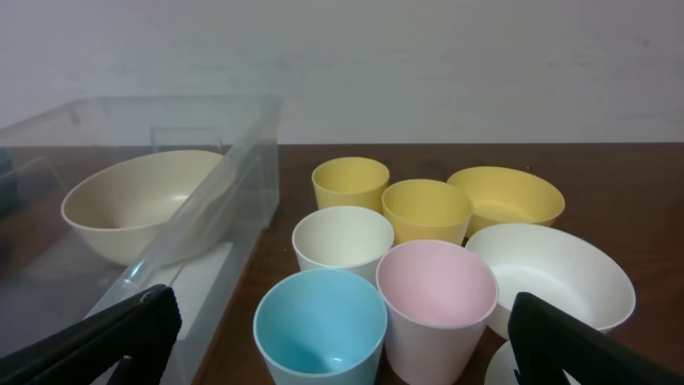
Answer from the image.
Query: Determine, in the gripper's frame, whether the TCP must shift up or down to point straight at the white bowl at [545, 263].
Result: down
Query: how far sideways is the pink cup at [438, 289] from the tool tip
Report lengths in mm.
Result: 74 millimetres to the right
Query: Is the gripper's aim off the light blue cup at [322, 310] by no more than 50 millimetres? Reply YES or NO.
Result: NO
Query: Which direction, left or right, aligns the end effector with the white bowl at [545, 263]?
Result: right
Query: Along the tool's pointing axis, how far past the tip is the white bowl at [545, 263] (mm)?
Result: 195 millimetres
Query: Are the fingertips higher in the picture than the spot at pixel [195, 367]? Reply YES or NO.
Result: YES
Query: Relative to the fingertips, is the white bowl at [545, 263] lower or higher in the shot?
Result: higher
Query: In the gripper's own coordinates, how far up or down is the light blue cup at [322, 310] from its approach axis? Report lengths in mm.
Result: 107 millimetres down
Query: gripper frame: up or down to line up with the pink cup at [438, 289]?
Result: down
